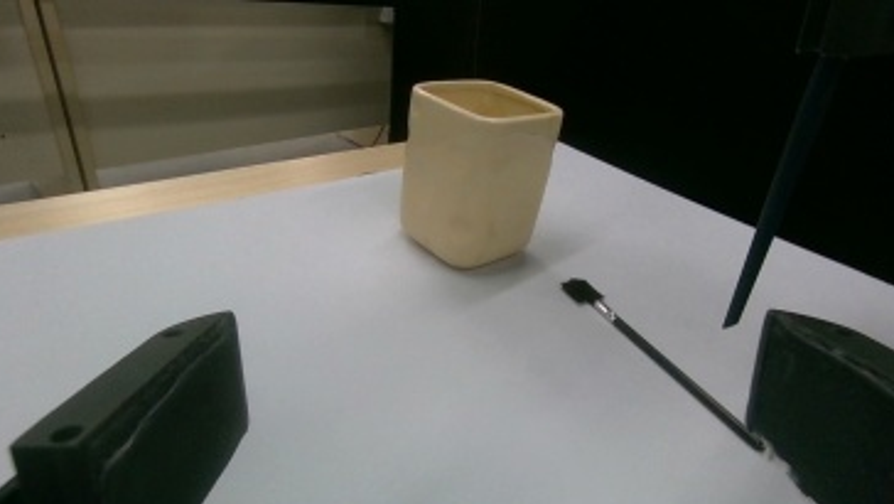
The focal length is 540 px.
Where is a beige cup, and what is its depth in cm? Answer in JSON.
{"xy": [482, 129], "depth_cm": 31.6}
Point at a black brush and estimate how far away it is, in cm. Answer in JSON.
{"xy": [578, 288], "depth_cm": 37.8}
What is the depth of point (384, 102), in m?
1.802
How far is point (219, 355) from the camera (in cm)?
8.0
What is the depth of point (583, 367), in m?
0.312
